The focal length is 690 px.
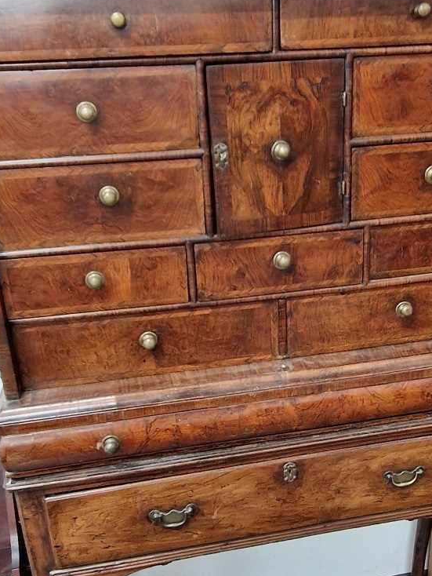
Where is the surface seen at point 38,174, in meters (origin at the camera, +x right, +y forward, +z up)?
(-0.32, 1.29, 0.20)

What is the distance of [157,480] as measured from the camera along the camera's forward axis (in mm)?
1417

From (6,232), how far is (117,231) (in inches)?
7.9

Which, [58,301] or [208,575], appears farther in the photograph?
[208,575]

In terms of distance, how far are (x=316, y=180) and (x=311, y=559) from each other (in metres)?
1.42

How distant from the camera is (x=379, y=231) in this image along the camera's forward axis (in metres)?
1.44

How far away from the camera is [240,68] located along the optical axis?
1306 millimetres

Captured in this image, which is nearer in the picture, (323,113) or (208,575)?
(323,113)

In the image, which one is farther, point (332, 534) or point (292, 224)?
point (332, 534)

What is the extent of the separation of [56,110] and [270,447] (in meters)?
0.78

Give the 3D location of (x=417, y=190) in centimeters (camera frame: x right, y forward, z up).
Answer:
(42, 142, 20)

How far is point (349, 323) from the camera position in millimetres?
1491

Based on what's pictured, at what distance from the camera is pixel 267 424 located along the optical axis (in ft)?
4.64

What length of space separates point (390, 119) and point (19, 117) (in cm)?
70

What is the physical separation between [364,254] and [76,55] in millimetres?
672

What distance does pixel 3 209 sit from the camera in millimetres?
1301

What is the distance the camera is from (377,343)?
4.96ft

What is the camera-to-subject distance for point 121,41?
1.26m

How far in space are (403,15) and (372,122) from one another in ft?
0.66

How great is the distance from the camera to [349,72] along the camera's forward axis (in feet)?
4.38

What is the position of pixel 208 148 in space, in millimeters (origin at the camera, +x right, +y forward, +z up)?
(-13, 1331, 261)
